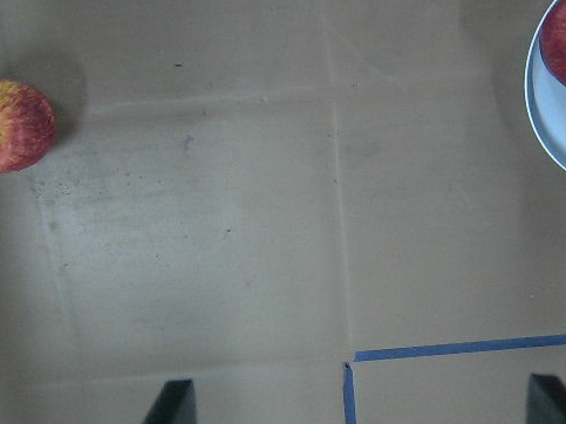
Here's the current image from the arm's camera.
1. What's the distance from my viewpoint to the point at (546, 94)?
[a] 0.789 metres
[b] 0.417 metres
[b]
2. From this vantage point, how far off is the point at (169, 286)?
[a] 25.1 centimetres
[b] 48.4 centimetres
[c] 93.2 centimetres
[b]
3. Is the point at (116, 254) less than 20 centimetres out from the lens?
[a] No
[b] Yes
[a]
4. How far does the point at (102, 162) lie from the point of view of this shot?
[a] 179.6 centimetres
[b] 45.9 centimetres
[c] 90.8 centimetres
[b]
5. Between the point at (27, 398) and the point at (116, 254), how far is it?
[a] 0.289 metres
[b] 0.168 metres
[b]
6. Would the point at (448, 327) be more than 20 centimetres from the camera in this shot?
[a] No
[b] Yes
[b]
